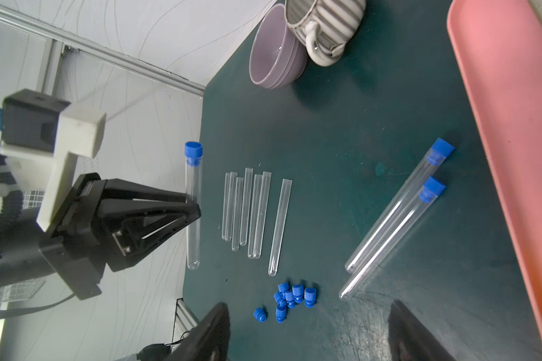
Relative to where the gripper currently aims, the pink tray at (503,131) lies fifteen centimetres to the right and five centimetres up.
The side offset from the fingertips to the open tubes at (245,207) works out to thirteen centimetres to the left.
